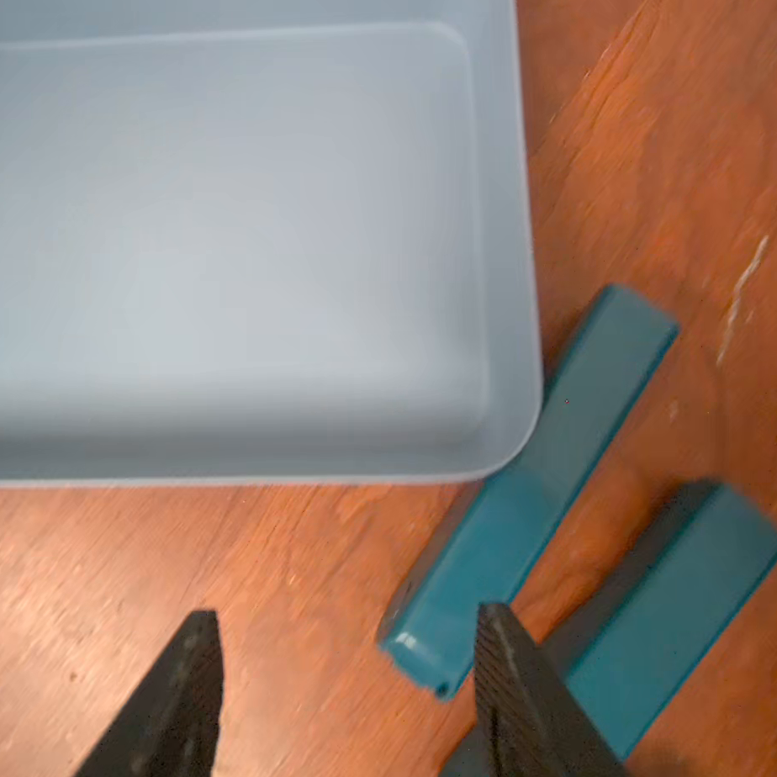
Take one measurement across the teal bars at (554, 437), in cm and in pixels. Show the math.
True size ~ 13.8 cm
Edges: (407, 676), (640, 298)
Apparent size = sqrt((640 - 407)**2 + (676 - 298)**2) = 444 px
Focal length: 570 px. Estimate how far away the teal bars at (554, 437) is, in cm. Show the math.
Distance from the camera = focal length * true size / apparent size = 570 * 13.8 / 444 = 17.7 cm
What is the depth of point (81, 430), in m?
0.22
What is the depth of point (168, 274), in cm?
22.9
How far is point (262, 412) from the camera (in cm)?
22.1
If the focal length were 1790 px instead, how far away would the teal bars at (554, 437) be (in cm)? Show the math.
Distance from the camera = focal length * true size / apparent size = 1790 * 13.8 / 444 = 55.6 cm
